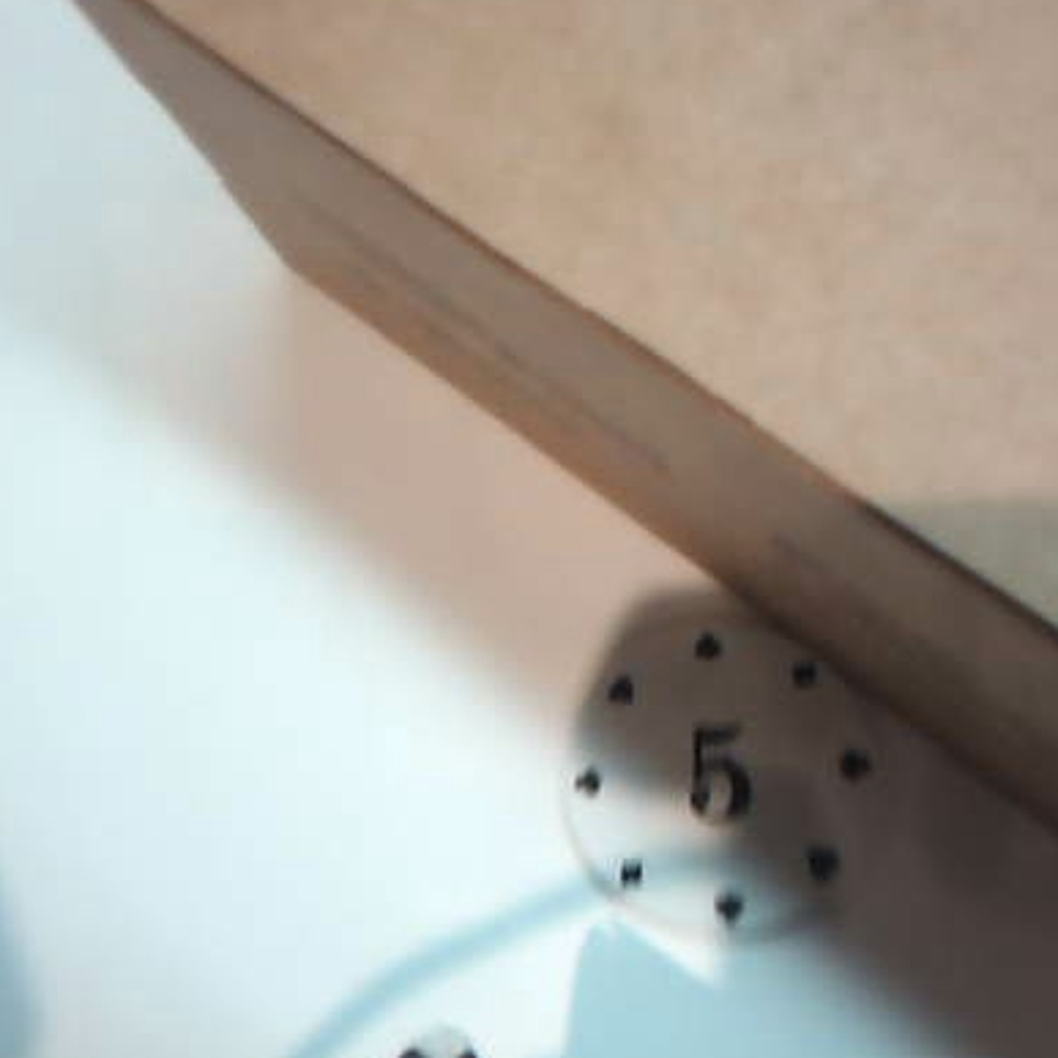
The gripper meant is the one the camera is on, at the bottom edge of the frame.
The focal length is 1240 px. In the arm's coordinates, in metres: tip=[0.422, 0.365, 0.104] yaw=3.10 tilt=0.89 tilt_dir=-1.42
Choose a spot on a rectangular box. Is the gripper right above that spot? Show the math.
Rectangular box: pixel (867, 247)
Spot straight below the gripper: (597, 1028)
Error right in the image ≈ 0.036 m
Error up in the image ≈ 0.058 m
Image right, in the arm's axes = (cos(yaw), sin(yaw)) = (cos(3.10), sin(3.10)) = (-0.999, 0.042)
Image up, in the arm's axes = (-sin(yaw), cos(yaw)) = (-0.042, -0.999)
Move = error right × image right + error up × image up = 0.036 × (-0.999, 0.042) + 0.058 × (-0.042, -0.999) = (-0.038, -0.056) m
New position = tip + move = (0.422, 0.365) + (-0.038, -0.056) = (0.384, 0.309) m
Length of the move = √((-0.038)² + (-0.056)²) = 0.068 m
Lined up (within 0.02 m)? 0.068 ≥ 0.02, so no
